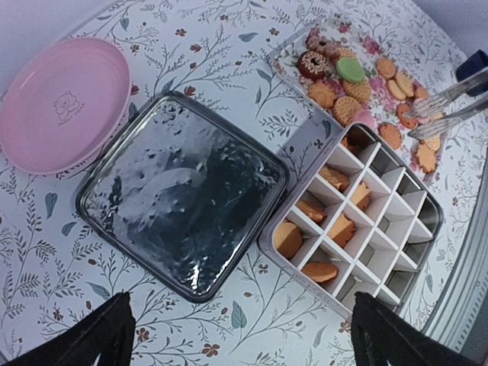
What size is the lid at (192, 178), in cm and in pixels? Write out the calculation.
Real size ≈ 18.6 cm
Edge pixels: (134, 258), (232, 125)
Size in pixels = √((232 − 134)² + (258 − 125)²) = 165 px
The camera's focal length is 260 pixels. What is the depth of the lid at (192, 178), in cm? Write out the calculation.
Depth = focal length × real size ÷ size in pixels = 260 × 18.6 ÷ 165 = 29.3 cm
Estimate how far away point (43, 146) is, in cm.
25.8
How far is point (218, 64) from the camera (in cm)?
32.6
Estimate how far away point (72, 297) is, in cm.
22.9
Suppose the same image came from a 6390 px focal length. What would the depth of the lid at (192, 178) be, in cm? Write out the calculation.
Depth = focal length × real size ÷ size in pixels = 6390 × 18.6 ÷ 165 = 720.3 cm
